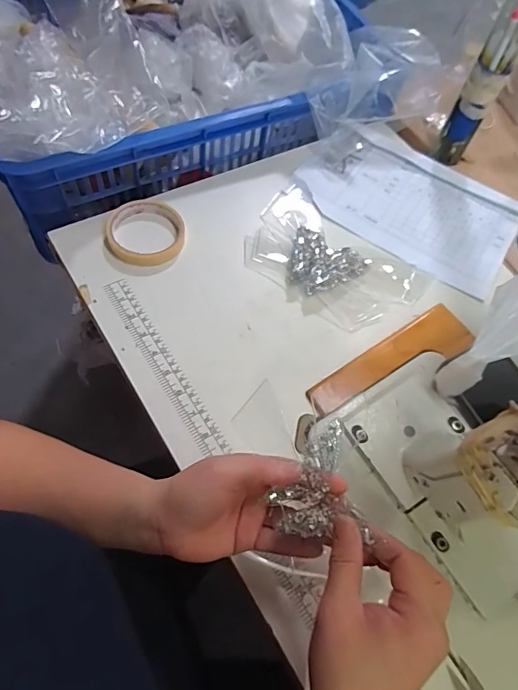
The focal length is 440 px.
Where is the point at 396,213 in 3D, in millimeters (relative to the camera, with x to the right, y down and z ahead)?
(187, -179, 603)

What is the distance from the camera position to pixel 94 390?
1188 millimetres

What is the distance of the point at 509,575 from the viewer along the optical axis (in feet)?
1.259

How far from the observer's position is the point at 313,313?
0.512 m

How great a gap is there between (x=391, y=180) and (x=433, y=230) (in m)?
0.100

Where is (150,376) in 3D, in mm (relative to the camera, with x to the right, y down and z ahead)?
(-110, 31, 449)

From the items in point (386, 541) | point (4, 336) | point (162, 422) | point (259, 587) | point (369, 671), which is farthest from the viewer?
point (4, 336)

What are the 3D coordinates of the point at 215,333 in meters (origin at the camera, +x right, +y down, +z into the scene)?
(-0.047, -0.012, 0.481)

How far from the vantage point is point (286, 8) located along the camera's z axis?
2.272 feet

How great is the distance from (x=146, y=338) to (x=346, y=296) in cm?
23.4

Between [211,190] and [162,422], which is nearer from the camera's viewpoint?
[162,422]

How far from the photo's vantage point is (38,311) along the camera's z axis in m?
1.244

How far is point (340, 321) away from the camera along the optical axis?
1.673 ft

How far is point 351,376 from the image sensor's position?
46.6cm

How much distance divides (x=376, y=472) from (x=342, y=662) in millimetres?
196

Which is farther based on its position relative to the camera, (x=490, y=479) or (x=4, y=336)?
(x=4, y=336)

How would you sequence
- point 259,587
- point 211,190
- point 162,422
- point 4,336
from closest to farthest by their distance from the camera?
point 259,587 → point 162,422 → point 211,190 → point 4,336

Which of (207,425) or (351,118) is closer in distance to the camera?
(207,425)

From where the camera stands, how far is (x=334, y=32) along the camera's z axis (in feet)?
2.150

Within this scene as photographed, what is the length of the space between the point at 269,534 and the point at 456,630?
0.188 meters

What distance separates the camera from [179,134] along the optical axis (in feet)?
1.792

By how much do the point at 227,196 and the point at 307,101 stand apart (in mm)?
177

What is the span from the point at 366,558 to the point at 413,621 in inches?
2.27
